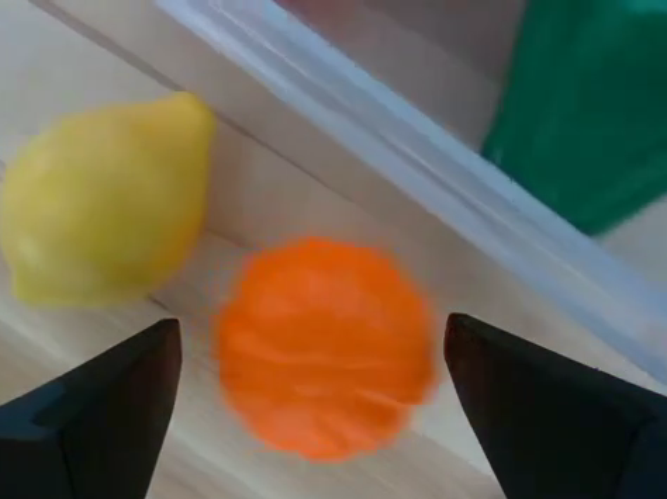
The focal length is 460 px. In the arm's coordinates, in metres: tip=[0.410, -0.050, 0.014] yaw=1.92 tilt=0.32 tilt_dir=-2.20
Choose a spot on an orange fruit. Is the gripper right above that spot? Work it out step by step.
Orange fruit: at (324, 349)
Spot straight below the gripper: (311, 337)
Error right in the picture ≈ 0.004 m
Error up in the picture ≈ 0.002 m
Picture right, in the arm's axes = (cos(yaw), sin(yaw)) = (cos(1.92), sin(1.92)) = (-0.342, 0.940)
Picture up, in the arm's axes = (-sin(yaw), cos(yaw)) = (-0.940, -0.342)
Move = error right × picture right + error up × picture up = 0.004 × (-0.342, 0.940) + 0.002 × (-0.940, -0.342) = (-0.003, 0.003) m
New position = tip + move = (0.410, -0.050) + (-0.003, 0.003) = (0.407, -0.047) m
Length of the move = √((-0.003)² + 0.003²) = 0.004 m
Lined up (within 0.02 m)? 0.004 < 0.02, so yes
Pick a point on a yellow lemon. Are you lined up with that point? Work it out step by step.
Yellow lemon: at (102, 197)
Spot straight below the gripper: (311, 337)
Error right in the picture ≈ -0.039 m
Error up in the picture ≈ 0.032 m
Picture right, in the arm's axes = (cos(yaw), sin(yaw)) = (cos(1.92), sin(1.92)) = (-0.342, 0.940)
Picture up, in the arm's axes = (-sin(yaw), cos(yaw)) = (-0.940, -0.342)
Move = error right × picture right + error up × picture up = -0.039 × (-0.342, 0.940) + 0.032 × (-0.940, -0.342) = (-0.017, -0.048) m
New position = tip + move = (0.410, -0.050) + (-0.017, -0.048) = (0.393, -0.098) m
Length of the move = √((-0.017)² + (-0.048)²) = 0.051 m
Lined up (within 0.02 m)? 0.051 ≥ 0.02, so no
